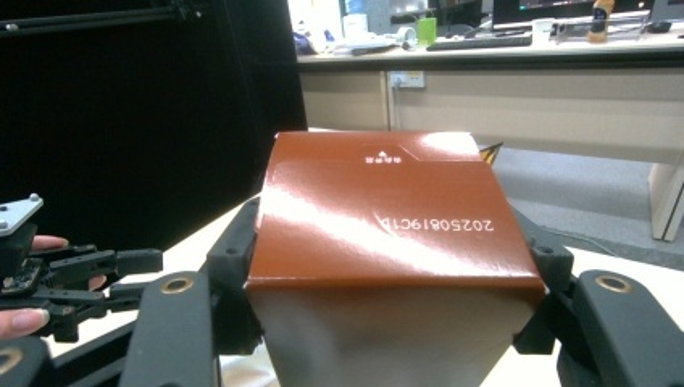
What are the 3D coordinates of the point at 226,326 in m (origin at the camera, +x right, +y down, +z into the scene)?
(-0.025, 0.029, 0.076)

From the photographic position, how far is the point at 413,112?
1697 millimetres

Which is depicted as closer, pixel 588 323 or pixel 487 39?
pixel 588 323

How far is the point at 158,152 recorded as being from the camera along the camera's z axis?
4.377ft

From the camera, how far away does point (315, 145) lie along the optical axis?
0.307 feet

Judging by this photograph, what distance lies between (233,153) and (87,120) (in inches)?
22.18

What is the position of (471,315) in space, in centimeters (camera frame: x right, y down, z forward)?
(2.6, 2.4, 6.9)

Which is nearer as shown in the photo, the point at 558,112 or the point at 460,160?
the point at 460,160

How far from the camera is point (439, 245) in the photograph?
2.69 inches

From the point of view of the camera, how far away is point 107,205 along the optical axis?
1.220m

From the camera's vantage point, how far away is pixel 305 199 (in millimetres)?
78

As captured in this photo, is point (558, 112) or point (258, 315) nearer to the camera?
point (258, 315)

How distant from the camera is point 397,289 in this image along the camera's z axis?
0.209 ft

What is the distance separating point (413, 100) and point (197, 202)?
108.4 centimetres

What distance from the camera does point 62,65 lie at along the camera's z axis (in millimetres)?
1064

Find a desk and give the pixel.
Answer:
[484,49]

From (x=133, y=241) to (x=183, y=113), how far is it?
525mm

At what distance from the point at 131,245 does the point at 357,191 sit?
1.485m
